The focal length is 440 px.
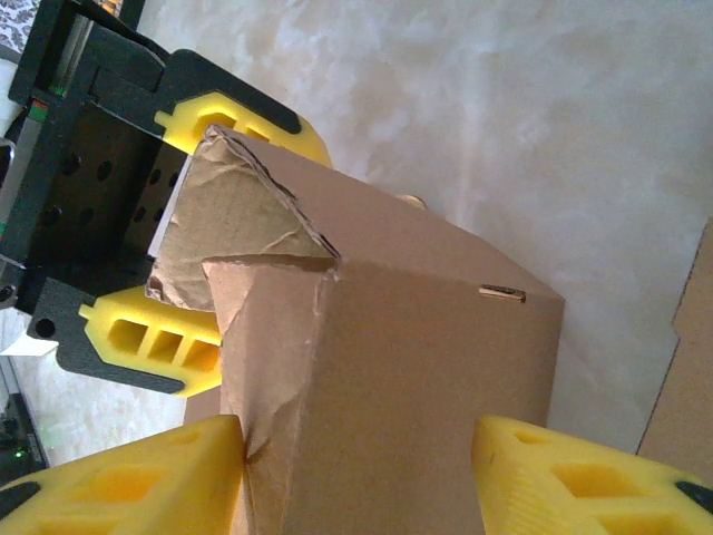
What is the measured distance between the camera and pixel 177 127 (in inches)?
4.84

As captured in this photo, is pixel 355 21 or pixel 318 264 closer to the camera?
pixel 318 264

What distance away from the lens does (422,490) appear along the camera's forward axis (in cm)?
10.1

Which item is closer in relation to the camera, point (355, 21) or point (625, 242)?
point (625, 242)

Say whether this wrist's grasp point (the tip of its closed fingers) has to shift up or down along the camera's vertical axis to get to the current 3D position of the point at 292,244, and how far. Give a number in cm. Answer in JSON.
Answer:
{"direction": "up", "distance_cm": 4.1}

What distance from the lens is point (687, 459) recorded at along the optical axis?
0.158 meters

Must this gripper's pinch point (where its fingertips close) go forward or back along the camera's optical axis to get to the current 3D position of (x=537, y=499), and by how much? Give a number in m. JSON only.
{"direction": "back", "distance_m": 0.030}

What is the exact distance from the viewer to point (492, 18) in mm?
220

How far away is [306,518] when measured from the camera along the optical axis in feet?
0.246

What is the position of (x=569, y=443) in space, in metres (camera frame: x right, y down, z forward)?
(0.037, 0.030, 0.076)

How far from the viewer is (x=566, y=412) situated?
183 millimetres

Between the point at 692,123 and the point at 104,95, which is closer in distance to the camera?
the point at 104,95

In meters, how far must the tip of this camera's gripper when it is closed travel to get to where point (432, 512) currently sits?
0.031

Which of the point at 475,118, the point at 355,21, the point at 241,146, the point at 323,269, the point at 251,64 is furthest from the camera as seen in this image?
the point at 251,64

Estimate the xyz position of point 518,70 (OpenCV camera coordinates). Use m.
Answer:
(0.078, -0.097, 0.209)

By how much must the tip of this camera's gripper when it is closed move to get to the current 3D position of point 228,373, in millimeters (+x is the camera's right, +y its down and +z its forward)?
(-28, -13, 1)

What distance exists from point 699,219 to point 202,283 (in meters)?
0.177

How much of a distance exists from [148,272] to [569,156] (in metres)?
0.183

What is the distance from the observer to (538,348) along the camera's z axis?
0.167 meters

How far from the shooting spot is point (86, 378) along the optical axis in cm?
45.5

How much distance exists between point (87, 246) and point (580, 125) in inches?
7.99

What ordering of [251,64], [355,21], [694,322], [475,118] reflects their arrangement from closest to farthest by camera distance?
[694,322], [475,118], [355,21], [251,64]

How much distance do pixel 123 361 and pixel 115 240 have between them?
5.3cm

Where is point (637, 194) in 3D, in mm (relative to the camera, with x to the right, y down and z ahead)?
(113, -31, 175)

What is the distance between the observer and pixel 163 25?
43.0cm

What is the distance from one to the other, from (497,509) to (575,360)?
0.401ft

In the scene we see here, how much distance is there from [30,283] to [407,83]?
0.670 ft
